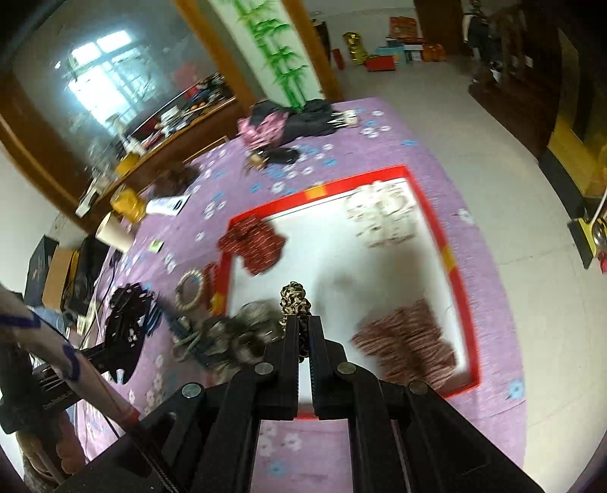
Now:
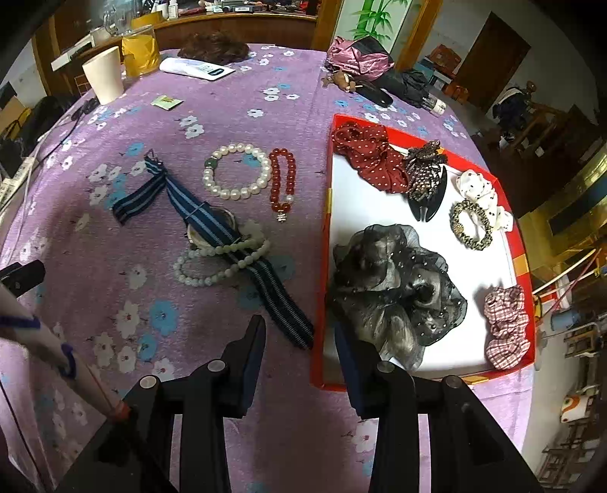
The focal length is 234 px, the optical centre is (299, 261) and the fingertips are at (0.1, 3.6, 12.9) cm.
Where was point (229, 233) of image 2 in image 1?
[186, 332]
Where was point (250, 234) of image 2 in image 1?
[198, 329]
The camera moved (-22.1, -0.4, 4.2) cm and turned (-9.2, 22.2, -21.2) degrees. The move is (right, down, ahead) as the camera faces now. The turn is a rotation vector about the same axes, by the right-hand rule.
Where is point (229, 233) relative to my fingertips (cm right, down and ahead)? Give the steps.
Match in image 1: (186, 332)
Lens distortion: too large to triangulate
Depth ≈ 16.8 cm
Right of the camera ≈ -5.2 cm
Down from the camera ≈ -2.1 cm
Offset = (right, down, depth) − fingertips = (-5.2, -2.1, 16.8) − (0.1, 3.6, 12.9) = (-5.3, -5.7, 3.9) cm
Between the fingers? no
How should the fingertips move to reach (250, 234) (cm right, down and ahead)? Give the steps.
Match in image 1: (198, 329)
Lens distortion: too large to triangulate
Depth ≈ 18.3 cm
Right of the camera ≈ -4.0 cm
Down from the camera ≈ -2.1 cm
Offset = (right, down, depth) − fingertips = (-4.0, -2.1, 18.3) − (0.1, 3.6, 12.9) = (-4.1, -5.7, 5.4) cm
Between the fingers? no
